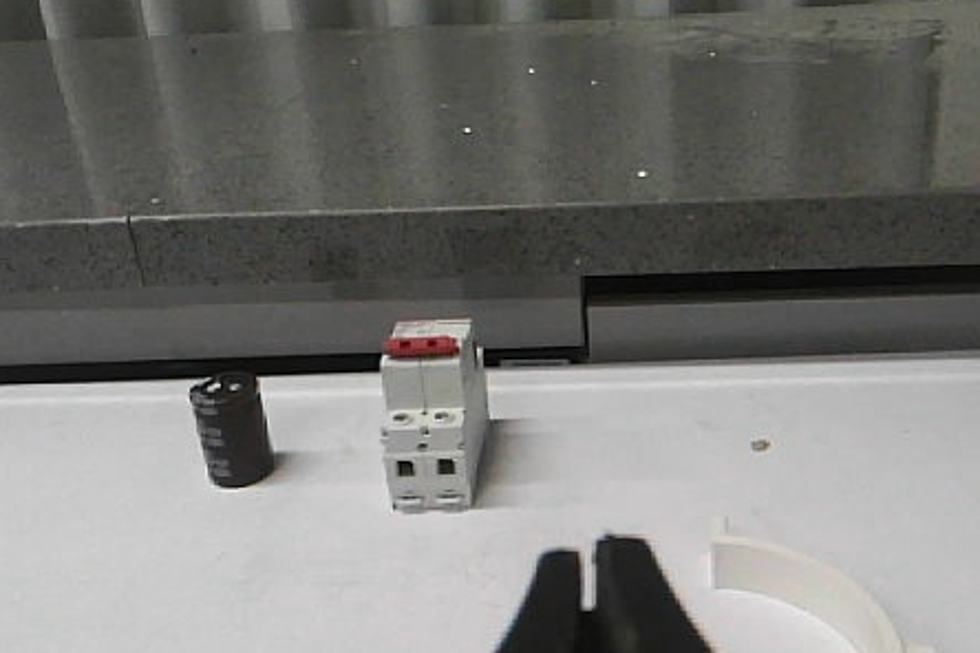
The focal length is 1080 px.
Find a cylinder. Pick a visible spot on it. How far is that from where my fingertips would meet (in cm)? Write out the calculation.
Where the fingertips would meet: at (612, 629), depth ≈ 11.7 cm
Cylinder: at (226, 402), depth ≈ 48.4 cm
Ahead = object depth - fingertip depth = 48.4 - 11.7 = 36.7 cm
Right of the fingertips ≈ -16.2 cm
Down from the fingertips ≈ 0.0 cm
Distance = sqrt(ahead^2 + right^2 + down^2) = sqrt(36.7^2 + (-16.2)^2 + 0.0^2) = 40.1 cm
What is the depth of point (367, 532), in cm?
46.4
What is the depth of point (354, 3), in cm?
111.2
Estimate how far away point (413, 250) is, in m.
0.554
